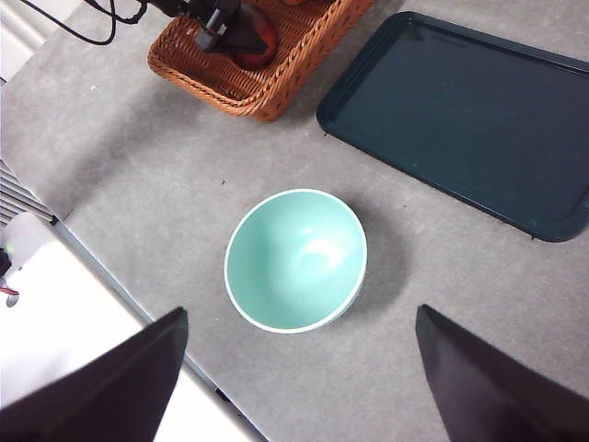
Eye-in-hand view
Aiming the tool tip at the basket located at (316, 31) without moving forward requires 1.4 centimeters to the right and 9.6 centimeters up.
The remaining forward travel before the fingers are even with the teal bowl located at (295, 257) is 24.3 centimeters.
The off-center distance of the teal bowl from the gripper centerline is 0.6 centimeters to the left.
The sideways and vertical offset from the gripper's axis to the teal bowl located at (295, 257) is 0.6 centimeters to the left and 10.1 centimeters down.
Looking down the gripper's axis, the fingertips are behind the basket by 34.4 centimeters.
